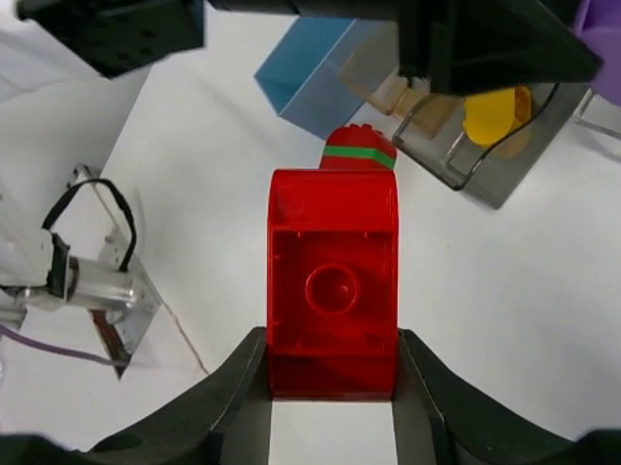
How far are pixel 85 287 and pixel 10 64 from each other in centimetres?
44.0

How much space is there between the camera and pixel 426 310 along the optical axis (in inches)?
16.83

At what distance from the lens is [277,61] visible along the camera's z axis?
547 millimetres

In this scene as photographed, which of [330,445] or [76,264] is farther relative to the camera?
[76,264]

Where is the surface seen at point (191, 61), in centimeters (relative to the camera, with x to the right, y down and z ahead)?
(-17.2, -24.7, 80.2)

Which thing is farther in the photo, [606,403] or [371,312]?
[606,403]

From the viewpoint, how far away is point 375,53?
0.48 metres

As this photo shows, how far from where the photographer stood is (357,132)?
48.7cm

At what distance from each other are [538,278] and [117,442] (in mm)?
353

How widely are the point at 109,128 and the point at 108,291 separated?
40.0cm

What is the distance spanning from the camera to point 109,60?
0.996ft

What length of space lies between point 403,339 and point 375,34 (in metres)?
0.40

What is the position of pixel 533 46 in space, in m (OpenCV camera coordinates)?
(0.109, -0.091, 0.259)

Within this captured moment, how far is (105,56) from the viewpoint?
0.30m

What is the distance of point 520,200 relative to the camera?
0.40 meters

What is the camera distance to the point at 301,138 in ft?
1.93

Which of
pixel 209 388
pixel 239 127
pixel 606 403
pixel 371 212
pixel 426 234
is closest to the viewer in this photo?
pixel 209 388
